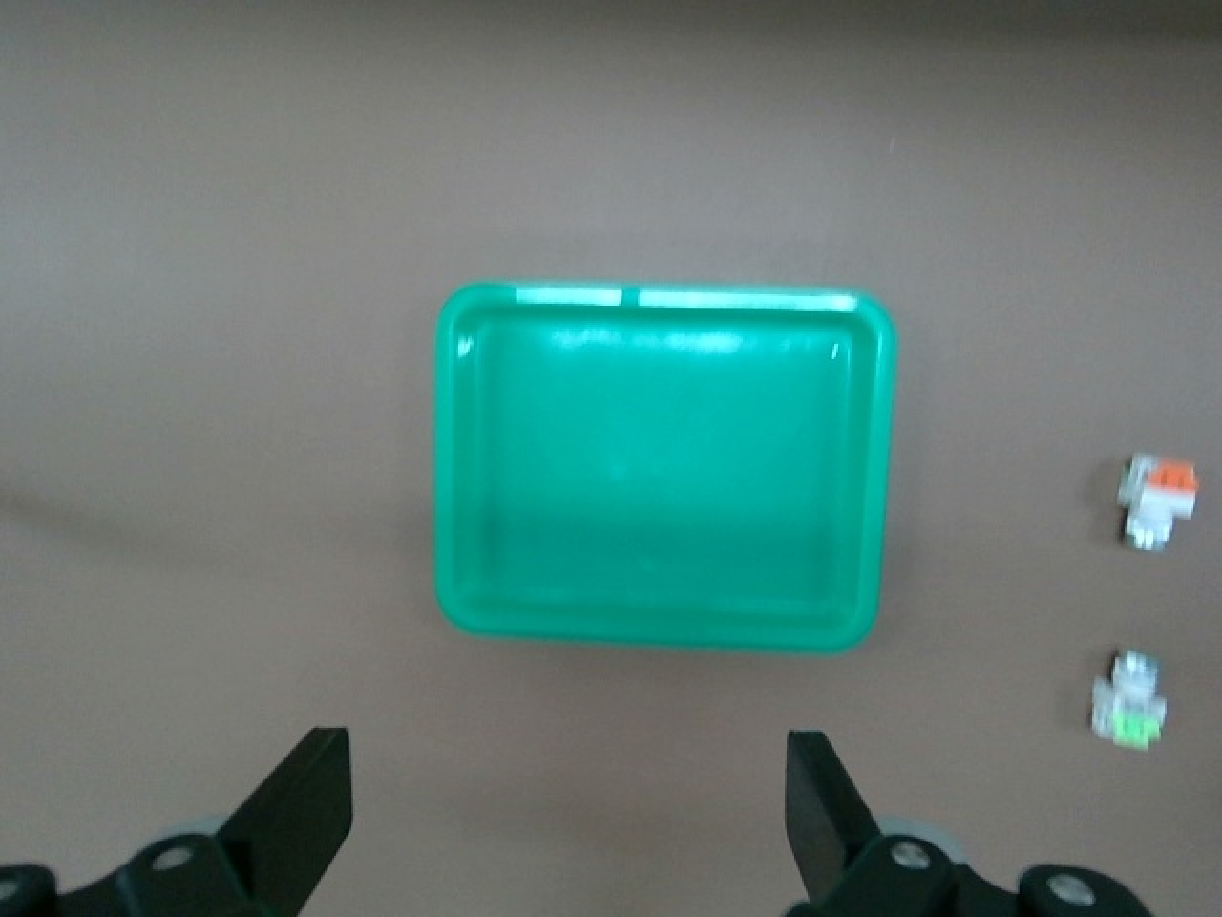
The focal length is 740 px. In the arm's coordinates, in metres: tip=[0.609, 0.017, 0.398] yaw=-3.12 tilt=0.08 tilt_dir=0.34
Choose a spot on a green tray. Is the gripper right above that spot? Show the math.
Green tray: at (663, 453)
Going straight down, the gripper lands at: (646, 486)
Error right in the image ≈ 0.014 m
Error up in the image ≈ 0.025 m
Image right, in the arm's axes = (cos(yaw), sin(yaw)) = (cos(-3.12), sin(-3.12)) = (-1.000, -0.022)
Image up, in the arm's axes = (-sin(yaw), cos(yaw)) = (0.022, -1.000)
Move = error right · image right + error up · image up = 0.014 · (-1.000, -0.022) + 0.025 · (0.022, -1.000) = (-0.013, -0.025) m
New position = tip + move = (0.609, 0.017) + (-0.013, -0.025) = (0.596, -0.008) m
Length of the move = √((-0.013)² + (-0.025)²) = 0.028 m
Lined up (within 0.02 m)? 0.028 ≥ 0.02, so no
